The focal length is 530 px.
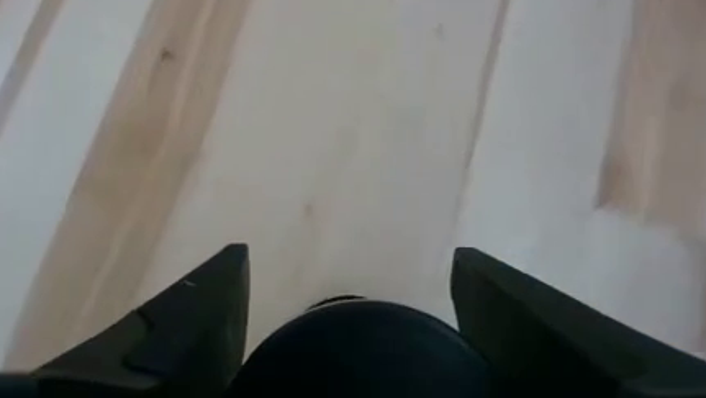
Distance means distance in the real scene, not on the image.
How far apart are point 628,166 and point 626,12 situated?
60 millimetres

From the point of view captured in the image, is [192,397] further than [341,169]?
No

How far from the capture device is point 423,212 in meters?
0.187

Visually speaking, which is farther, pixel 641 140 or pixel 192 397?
pixel 641 140

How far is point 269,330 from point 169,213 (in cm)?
5.3

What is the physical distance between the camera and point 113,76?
7.58 inches

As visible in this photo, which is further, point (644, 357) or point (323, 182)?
point (323, 182)

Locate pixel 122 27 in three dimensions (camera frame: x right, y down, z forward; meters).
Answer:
(-0.090, -0.067, 0.197)

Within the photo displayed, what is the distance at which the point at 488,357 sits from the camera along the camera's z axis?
3.66 inches

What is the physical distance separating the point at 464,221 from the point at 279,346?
0.112m

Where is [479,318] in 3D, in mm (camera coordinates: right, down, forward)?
(21, 21, 95)

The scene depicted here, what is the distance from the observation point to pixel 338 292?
180mm

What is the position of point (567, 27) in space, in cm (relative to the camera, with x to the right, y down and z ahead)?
(7.9, -6.4, 20.3)

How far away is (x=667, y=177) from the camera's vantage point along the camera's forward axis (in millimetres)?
192

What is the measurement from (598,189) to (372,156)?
0.256ft

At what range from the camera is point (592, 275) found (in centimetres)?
18.4

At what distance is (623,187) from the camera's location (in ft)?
0.626

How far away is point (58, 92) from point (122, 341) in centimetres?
16.2

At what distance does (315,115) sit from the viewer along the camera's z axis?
19.2 cm

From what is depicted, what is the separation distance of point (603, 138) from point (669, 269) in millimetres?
48

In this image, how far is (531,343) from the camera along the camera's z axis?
0.259ft
